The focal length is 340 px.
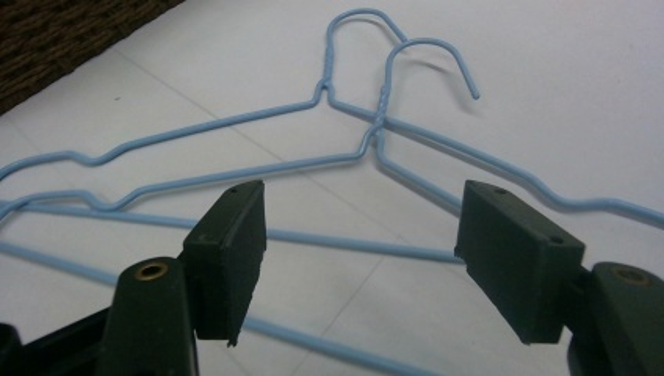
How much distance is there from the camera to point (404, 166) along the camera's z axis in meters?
0.20

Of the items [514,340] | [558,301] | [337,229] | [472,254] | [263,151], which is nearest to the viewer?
[558,301]

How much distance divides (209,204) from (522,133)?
0.617ft

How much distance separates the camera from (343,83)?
0.24m

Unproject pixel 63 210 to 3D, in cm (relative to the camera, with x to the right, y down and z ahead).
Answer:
(-15.7, 1.4, 19.8)

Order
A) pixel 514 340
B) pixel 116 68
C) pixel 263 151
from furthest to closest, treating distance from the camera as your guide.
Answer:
pixel 116 68 > pixel 263 151 > pixel 514 340

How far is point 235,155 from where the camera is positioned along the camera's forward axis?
21.2cm

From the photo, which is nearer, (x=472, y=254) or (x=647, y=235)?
(x=472, y=254)

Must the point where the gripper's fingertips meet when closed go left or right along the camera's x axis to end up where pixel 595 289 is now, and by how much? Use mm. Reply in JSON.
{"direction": "right", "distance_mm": 40}

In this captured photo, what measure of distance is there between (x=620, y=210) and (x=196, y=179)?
0.23 m

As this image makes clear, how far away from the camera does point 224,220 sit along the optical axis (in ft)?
0.25

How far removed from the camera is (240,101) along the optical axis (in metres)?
0.24

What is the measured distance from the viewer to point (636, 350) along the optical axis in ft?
0.16

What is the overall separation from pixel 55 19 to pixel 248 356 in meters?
0.28

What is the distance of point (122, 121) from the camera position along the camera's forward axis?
0.774 ft

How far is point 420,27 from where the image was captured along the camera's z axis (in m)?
0.26

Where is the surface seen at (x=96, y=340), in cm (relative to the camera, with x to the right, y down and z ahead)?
(-4.2, 2.8, 6.1)

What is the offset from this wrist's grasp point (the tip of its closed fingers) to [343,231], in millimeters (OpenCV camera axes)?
(-2, 16, 66)

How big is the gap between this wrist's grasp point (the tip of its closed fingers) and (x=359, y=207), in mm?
73

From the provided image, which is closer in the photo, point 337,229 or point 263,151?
point 337,229

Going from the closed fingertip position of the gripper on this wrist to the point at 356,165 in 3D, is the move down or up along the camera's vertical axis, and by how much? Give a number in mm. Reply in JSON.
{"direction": "up", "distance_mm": 19}

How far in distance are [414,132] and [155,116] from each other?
175 mm

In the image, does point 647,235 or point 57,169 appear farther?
point 57,169

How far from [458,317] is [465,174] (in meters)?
0.08

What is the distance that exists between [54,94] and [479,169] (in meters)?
0.31

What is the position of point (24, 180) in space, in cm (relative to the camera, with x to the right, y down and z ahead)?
(-19.5, -0.4, 21.5)

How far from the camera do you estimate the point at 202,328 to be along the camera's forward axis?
7.0cm
